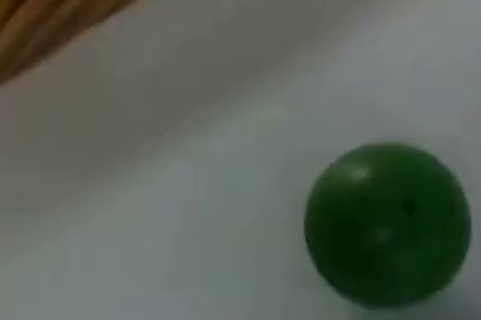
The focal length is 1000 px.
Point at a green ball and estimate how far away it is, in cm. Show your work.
Location: (388, 214)
Endpoints: (306, 225), (470, 225)
Span in pixels = 470 - 306 = 164 px
Real span ≈ 4.1 cm
Depth = focal length * real span / span in pixels = 1000 * 4.1 / 164 = 25.0 cm
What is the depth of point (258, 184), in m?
0.299
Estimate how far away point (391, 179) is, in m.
0.251
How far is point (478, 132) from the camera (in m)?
0.300
